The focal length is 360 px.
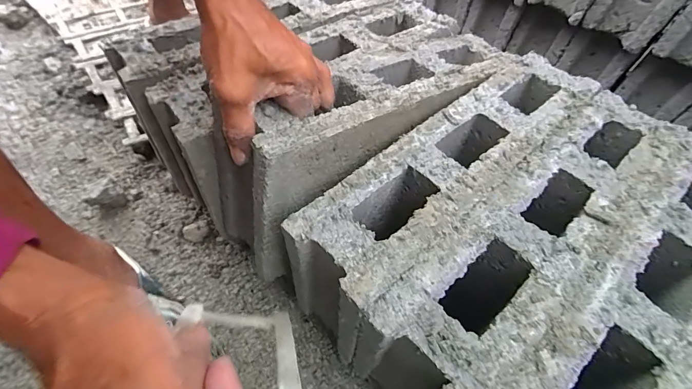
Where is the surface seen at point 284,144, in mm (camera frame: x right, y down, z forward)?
(-46, -37, 272)

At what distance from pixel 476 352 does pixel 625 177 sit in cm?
24.0

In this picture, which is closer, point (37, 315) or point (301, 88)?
point (37, 315)

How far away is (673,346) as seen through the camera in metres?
0.254

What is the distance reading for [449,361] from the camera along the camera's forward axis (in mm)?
236

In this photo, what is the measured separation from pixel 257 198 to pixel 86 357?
169 millimetres

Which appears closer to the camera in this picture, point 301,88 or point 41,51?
point 301,88

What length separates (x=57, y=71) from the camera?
0.720 metres

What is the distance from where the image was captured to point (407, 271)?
0.272 metres

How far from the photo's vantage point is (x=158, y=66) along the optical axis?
0.383 m

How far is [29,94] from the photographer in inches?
28.14

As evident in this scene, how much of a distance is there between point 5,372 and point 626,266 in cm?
66.5

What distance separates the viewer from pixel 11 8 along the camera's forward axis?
2.755ft

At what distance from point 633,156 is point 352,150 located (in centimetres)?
28.3

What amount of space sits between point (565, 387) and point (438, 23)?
0.443 m

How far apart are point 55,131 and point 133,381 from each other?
27.63 inches

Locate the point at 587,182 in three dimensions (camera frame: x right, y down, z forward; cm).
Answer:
(22.8, -1.1, 34.1)

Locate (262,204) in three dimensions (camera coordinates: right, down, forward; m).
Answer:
(-0.070, 0.008, 0.302)

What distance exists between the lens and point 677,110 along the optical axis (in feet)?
1.888

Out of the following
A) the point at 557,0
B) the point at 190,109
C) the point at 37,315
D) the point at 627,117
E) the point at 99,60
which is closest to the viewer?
the point at 37,315

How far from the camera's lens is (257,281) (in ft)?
1.687

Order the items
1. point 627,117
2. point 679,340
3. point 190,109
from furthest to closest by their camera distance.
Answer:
1. point 627,117
2. point 190,109
3. point 679,340

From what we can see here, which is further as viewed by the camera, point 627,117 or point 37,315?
point 627,117
